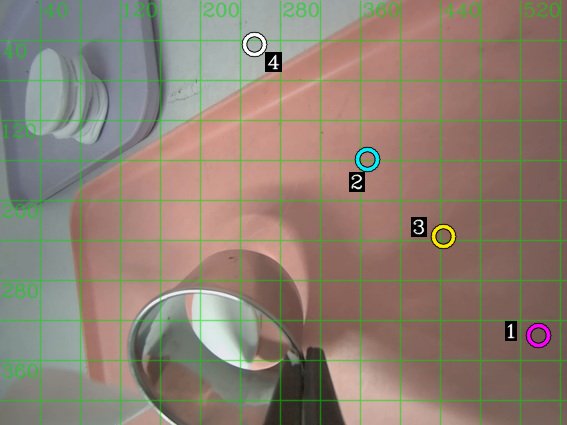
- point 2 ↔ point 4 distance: 3.5 in
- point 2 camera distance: 4.3 in
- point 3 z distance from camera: 3.8 in
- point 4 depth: 5.4 in
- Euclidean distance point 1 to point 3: 1.7 in
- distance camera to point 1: 3.2 in
